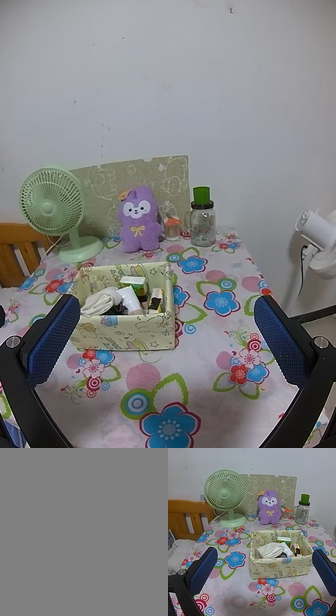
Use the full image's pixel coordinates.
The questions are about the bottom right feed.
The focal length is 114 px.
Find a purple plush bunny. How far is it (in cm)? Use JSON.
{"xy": [269, 509], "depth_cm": 67.9}
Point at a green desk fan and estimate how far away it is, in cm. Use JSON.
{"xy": [226, 497], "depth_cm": 52.8}
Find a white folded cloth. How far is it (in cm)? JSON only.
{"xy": [271, 550], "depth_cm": 34.0}
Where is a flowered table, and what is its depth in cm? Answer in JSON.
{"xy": [233, 593], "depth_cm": 27.5}
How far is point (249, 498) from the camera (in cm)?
77.7
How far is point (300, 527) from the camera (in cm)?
67.0
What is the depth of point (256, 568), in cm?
30.1
